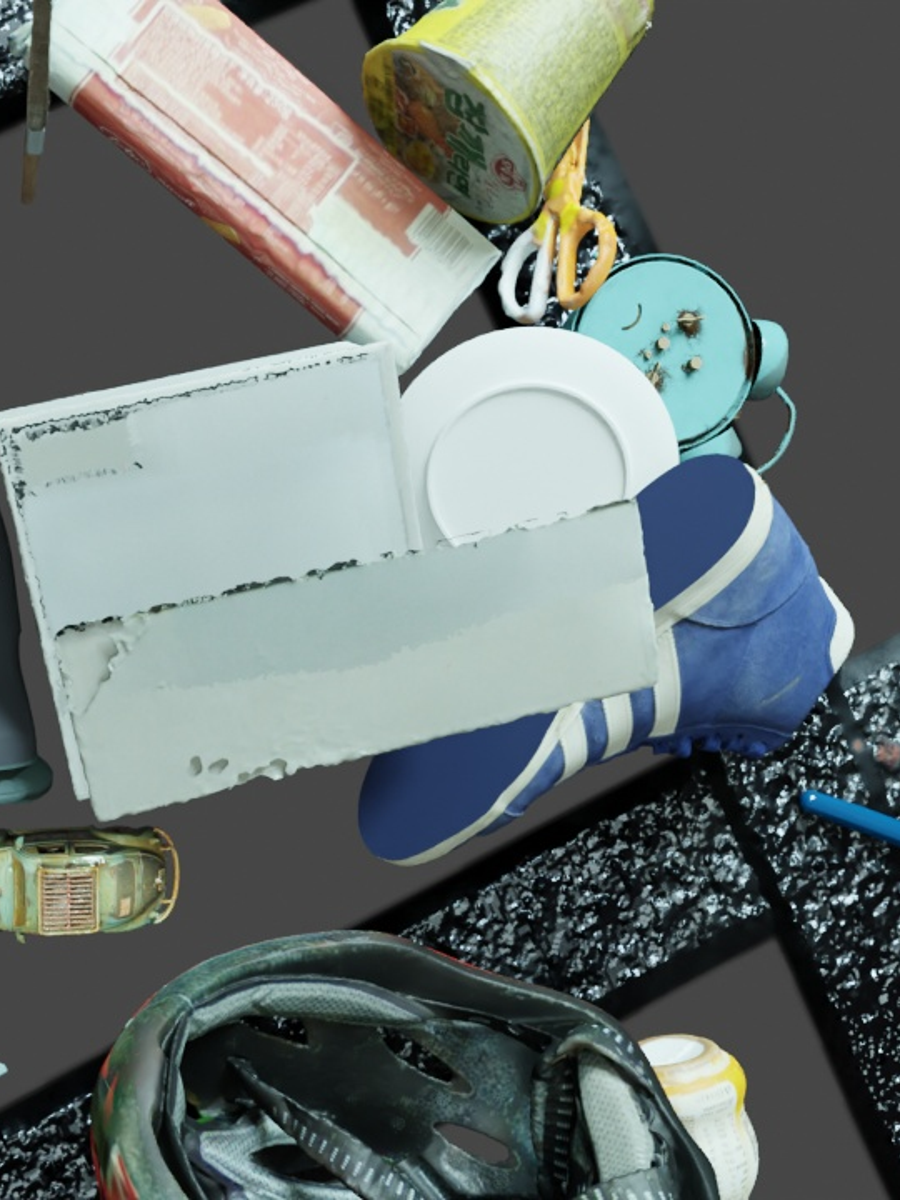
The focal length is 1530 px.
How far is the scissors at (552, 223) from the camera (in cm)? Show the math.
Opposite edges: (589, 136), (499, 294)
Real size parallel to the image plane ≈ 8.5 cm
Apparent size = √((589 - 499)² + (294 - 136)²) = 182 px
Distance from the camera = focal length · real size / apparent size = 1530 · 8.5 / 182 = 71.5 cm
